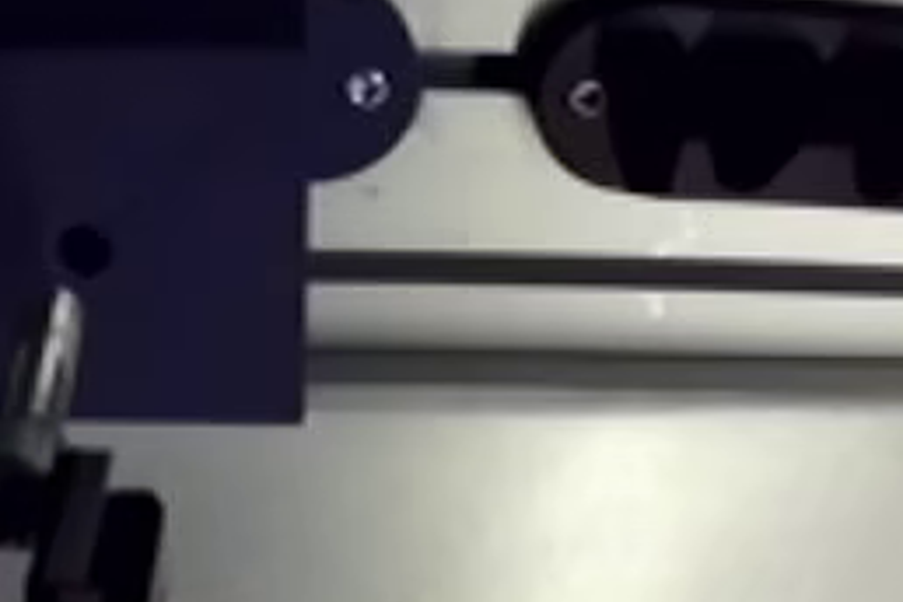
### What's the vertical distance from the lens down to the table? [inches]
10.0 in.

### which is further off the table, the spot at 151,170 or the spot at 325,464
The spot at 151,170.

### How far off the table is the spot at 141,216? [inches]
2.7 in.

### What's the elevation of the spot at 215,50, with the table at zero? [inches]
2.7 in.

